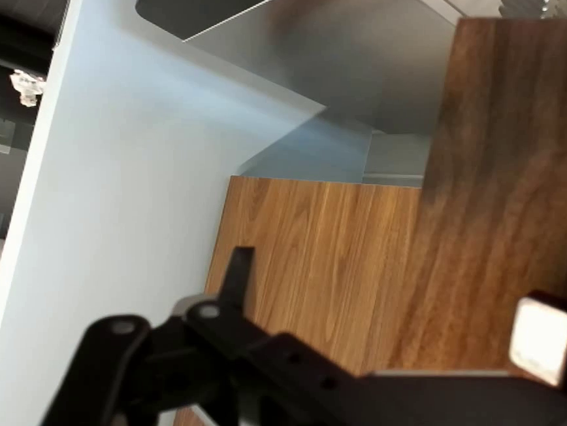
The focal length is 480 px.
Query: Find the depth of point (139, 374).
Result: That's 3.9 in.
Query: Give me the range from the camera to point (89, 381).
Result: Roughly 3.6 in from the viewpoint.
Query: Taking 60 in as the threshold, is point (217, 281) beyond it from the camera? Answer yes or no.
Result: No
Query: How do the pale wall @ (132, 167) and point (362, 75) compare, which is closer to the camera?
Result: Point (362, 75), it seems.
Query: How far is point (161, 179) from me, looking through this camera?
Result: Looks like 32.6 in.
